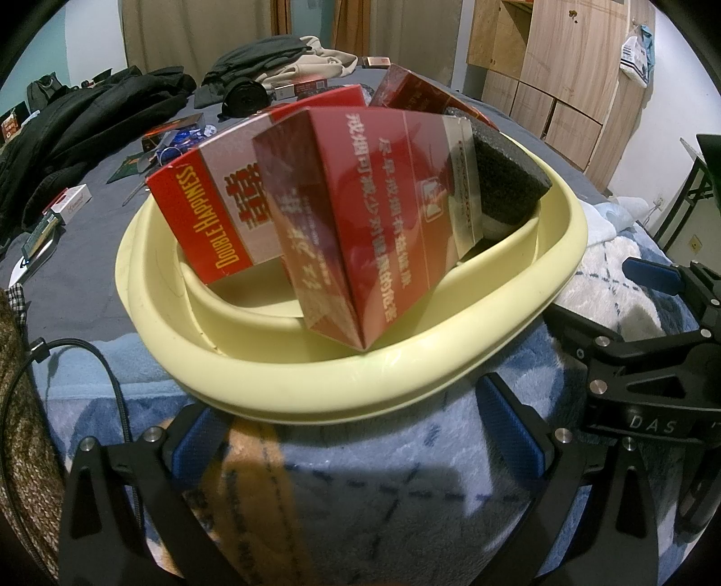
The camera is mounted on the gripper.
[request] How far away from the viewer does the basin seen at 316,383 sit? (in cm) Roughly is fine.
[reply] 6 centimeters.
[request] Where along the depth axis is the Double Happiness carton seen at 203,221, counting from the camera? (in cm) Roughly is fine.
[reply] 9 centimeters.
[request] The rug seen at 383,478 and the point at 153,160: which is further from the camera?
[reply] The point at 153,160.
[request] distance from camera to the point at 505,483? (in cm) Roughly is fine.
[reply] 7 centimeters.
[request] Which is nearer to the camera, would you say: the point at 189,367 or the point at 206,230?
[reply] The point at 189,367.
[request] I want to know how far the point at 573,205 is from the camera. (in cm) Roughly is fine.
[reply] 11 centimeters.
